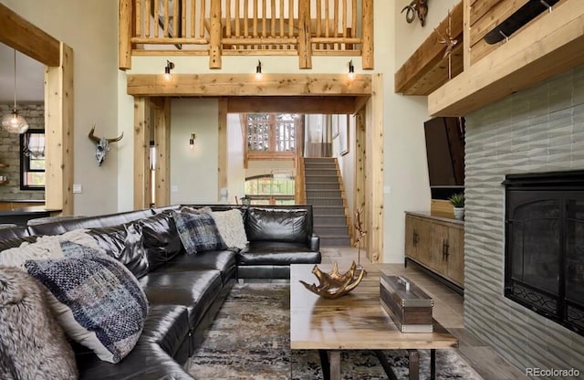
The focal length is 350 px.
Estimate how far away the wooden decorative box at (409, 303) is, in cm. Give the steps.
Endpoints: (403, 276), (403, 332)
True size ≈ 25.2 cm
Size in pixels = 332 - 276 = 56 px
Distance = focal length × true size / size in pixels = 350 × 25.2 / 56 = 157.5 cm
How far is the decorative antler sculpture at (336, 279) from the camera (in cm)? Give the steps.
Endpoints: (298, 281), (364, 275)
True size ≈ 38.7 cm
Size in pixels = √((364 - 298)² + (281 - 275)²) = 66 px
Distance = focal length × true size / size in pixels = 350 × 38.7 / 66 = 205.2 cm
